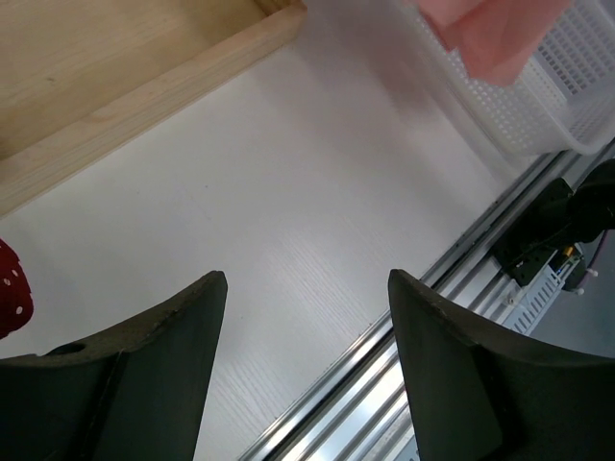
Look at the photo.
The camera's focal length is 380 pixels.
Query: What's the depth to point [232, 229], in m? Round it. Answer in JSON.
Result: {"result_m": 0.40}
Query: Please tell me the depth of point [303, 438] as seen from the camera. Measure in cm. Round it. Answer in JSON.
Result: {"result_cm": 37}
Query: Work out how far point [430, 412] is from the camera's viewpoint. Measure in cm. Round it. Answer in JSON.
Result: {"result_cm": 10}
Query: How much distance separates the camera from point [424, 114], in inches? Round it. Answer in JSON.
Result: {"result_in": 21}
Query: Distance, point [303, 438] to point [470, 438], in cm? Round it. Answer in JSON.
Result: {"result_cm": 34}
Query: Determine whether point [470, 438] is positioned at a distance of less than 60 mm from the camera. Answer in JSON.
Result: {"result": false}
